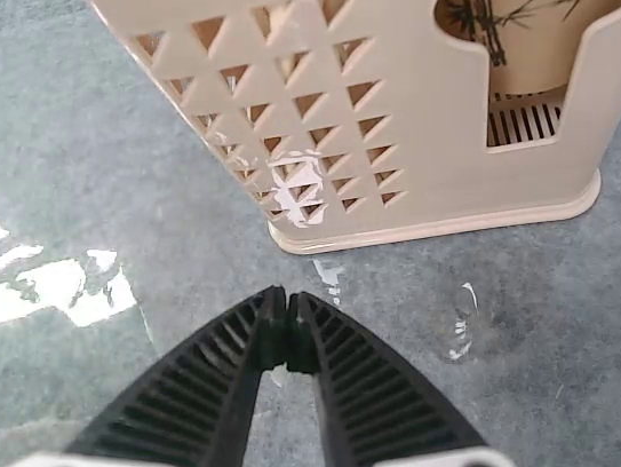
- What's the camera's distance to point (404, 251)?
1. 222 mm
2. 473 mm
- 1
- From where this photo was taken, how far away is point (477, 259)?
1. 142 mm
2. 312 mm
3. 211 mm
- 3
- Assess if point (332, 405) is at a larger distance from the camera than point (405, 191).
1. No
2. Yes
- 1
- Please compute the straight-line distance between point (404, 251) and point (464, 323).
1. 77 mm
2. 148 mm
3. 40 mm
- 3
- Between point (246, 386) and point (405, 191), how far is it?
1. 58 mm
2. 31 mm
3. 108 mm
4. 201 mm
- 3
